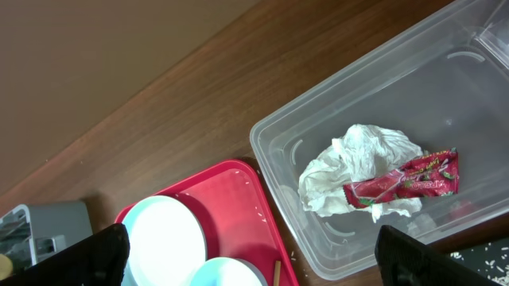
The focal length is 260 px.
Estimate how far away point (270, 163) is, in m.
0.308
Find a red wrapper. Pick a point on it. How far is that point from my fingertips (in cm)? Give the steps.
Where the fingertips would meet: at (251, 236), depth ≈ 9.5 cm
Red wrapper: at (406, 183), depth ≈ 29.2 cm
Ahead = object depth − fingertip depth = 29.2 − 9.5 = 19.7 cm
Right of the fingertips ≈ 17.5 cm
Down from the fingertips ≈ 1.2 cm
Straight-line distance = √(ahead² + right² + down²) = √(19.7² + 17.5² + 1.2²) = 26.4 cm
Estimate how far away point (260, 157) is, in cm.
30.2
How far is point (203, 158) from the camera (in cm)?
44.5
